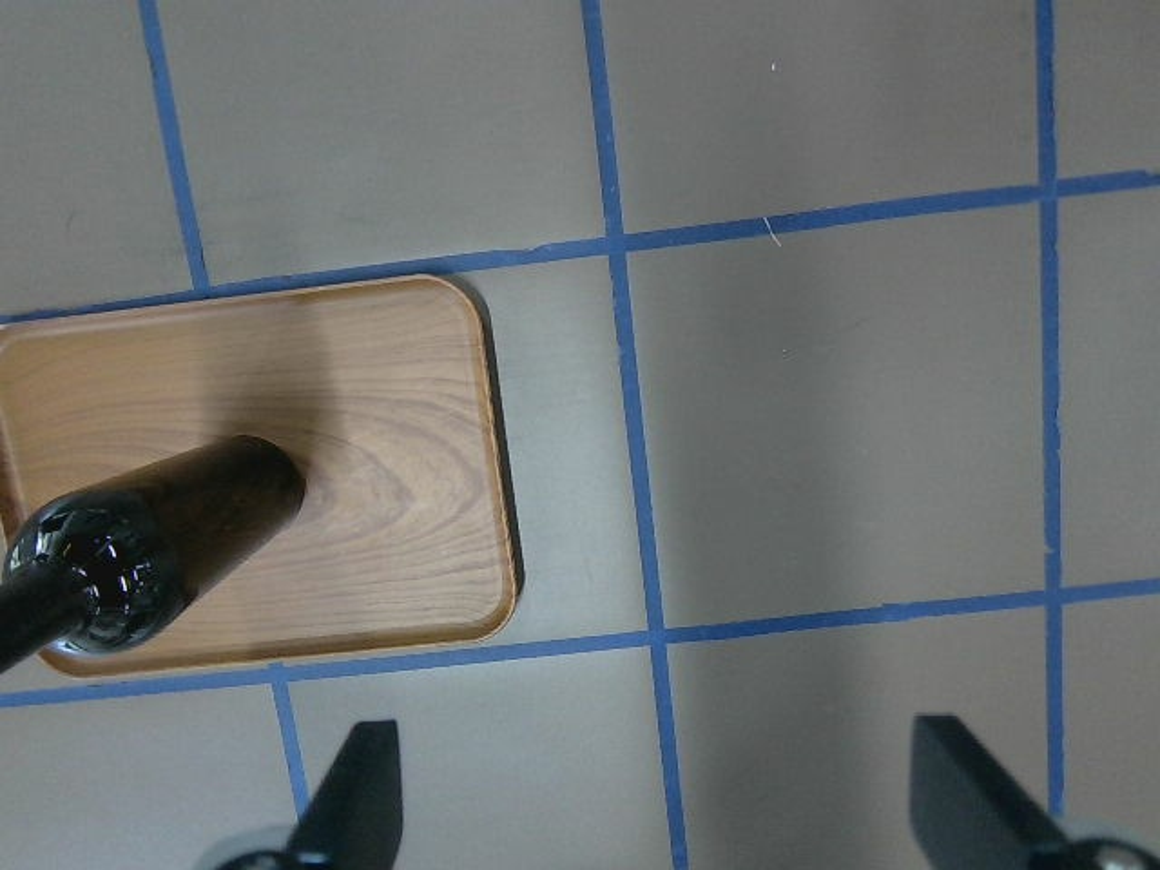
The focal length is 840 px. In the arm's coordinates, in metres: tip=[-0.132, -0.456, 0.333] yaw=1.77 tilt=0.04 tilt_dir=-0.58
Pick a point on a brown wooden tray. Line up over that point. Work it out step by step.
Brown wooden tray: pixel (365, 379)
Where the gripper would land: (624, 454)
Gap right in the picture ≈ -0.152 m
Gap up in the picture ≈ 0.048 m
Picture right, in the arm's axes = (cos(yaw), sin(yaw)) = (cos(1.77), sin(1.77)) = (-0.198, 0.980)
Picture up, in the arm's axes = (-sin(yaw), cos(yaw)) = (-0.980, -0.198)
Move = gap right × picture right + gap up × picture up = -0.152 × (-0.198, 0.980) + 0.048 × (-0.980, -0.198) = (-0.017, -0.158) m
Target = tip + move = (-0.132, -0.456) + (-0.017, -0.158) = (-0.149, -0.614) m
Distance to move = √((-0.017)² + (-0.158)²) = 0.159 m
Lined up before the move (within 0.02 m)? 0.159 ≥ 0.02, so no
